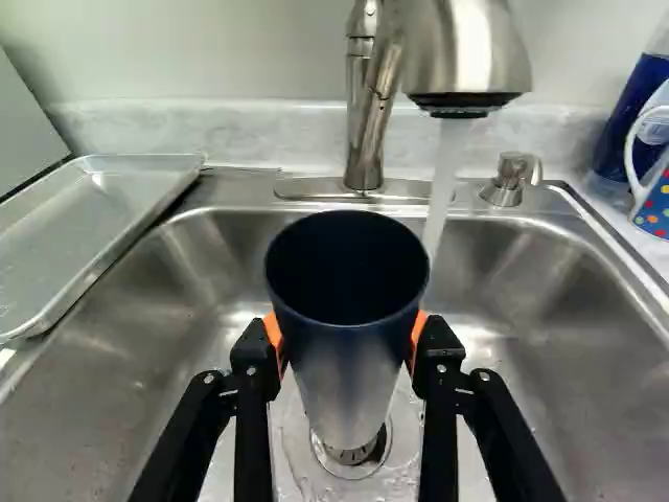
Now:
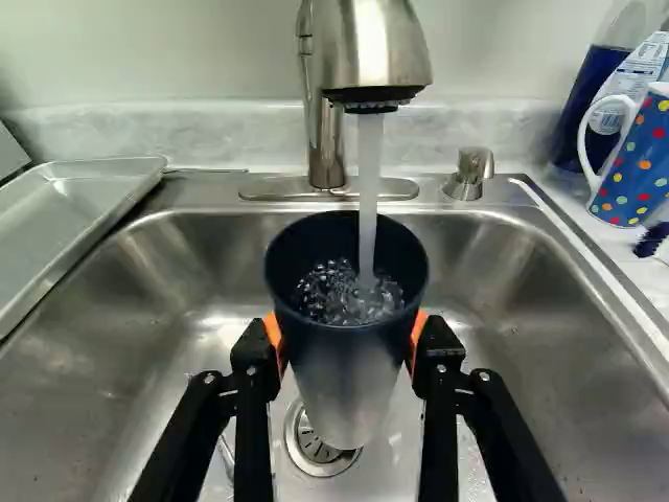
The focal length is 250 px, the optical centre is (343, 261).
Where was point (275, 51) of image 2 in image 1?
[316, 52]
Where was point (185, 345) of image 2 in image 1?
[214, 340]
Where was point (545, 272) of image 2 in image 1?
[588, 284]
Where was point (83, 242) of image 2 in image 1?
[127, 235]
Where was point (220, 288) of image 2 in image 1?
[250, 285]
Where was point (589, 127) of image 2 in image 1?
[636, 136]
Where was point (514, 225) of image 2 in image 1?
[559, 235]
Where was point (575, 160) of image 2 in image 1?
[620, 170]
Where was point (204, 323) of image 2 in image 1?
[232, 319]
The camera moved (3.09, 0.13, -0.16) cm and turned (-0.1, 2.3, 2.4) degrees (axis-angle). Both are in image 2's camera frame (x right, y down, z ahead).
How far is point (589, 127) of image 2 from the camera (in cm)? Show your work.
Same point in image 1: (636, 136)
Lens distortion: too large to triangulate
Depth ≈ 29.8 cm
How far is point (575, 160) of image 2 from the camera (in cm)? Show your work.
Same point in image 1: (620, 170)
Lens distortion: too large to triangulate
Depth ≈ 33.1 cm
